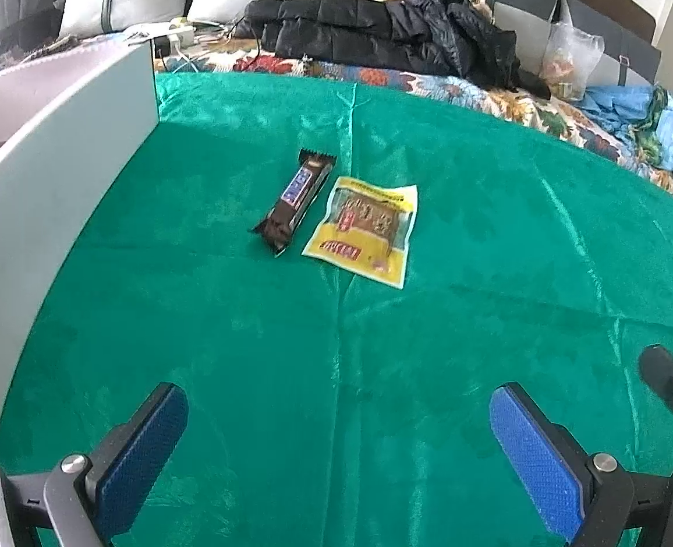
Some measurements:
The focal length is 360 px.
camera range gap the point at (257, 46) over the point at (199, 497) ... 59.2 centimeters.
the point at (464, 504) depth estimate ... 14.8 centimeters.
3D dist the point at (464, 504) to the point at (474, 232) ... 20.7 centimeters.
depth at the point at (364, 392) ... 18.3 centimeters.
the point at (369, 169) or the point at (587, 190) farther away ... The point at (587, 190).
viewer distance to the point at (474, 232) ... 27.9 centimeters.
